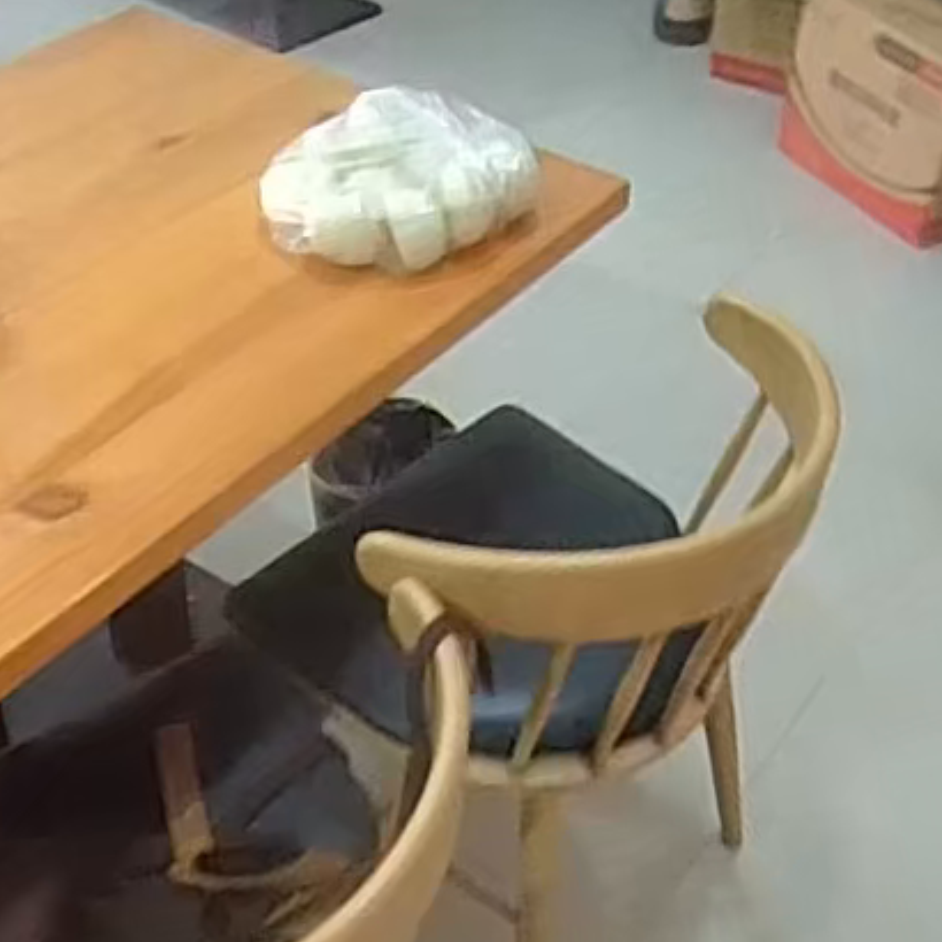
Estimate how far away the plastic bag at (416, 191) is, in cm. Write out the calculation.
Opposite edges: (258, 181), (540, 181)
True size ≈ 29.0 cm
Size in pixels = 540 - 258 = 282 px
Focal length ≈ 1320 px
Distance = focal length · true size / size in pixels = 1320 · 29.0 / 282 = 135.7 cm
